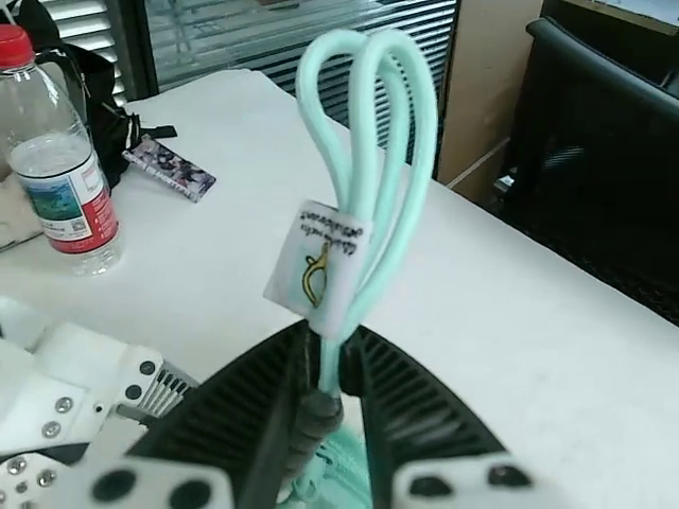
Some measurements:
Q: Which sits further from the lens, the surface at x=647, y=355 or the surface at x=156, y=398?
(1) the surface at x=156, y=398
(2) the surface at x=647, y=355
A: 2
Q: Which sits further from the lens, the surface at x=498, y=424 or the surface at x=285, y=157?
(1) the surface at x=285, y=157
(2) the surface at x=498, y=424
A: 1
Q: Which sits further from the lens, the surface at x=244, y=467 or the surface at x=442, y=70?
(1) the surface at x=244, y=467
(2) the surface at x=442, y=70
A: 2
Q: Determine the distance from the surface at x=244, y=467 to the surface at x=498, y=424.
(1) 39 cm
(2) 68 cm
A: 1
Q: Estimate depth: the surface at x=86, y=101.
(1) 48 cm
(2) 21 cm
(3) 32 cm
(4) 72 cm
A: 1
